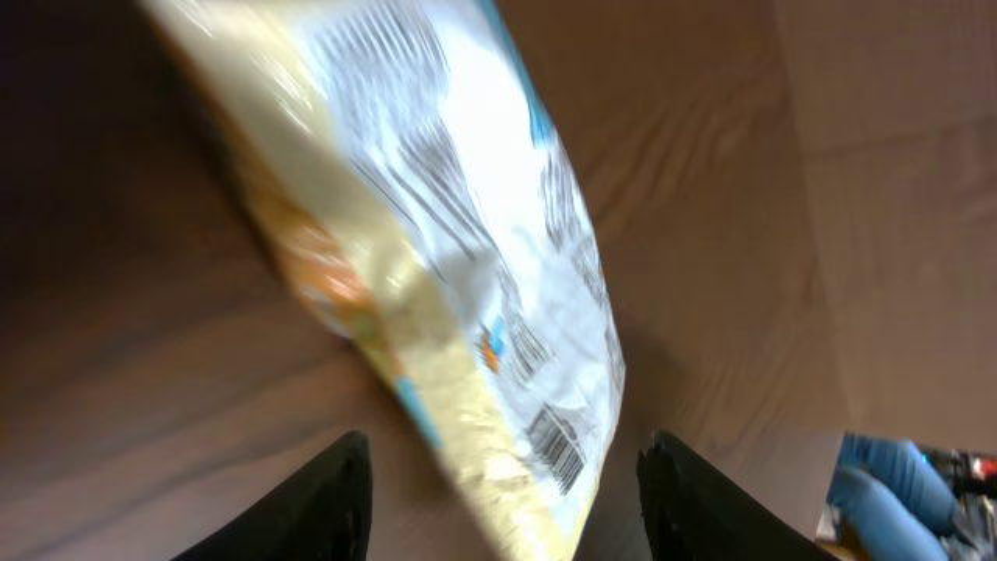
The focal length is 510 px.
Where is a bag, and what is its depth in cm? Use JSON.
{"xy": [399, 161], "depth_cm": 12.9}
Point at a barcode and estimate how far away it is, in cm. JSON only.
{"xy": [555, 449], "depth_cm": 16.2}
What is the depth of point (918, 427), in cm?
66.7
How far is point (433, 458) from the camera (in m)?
0.192
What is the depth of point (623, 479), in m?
0.285
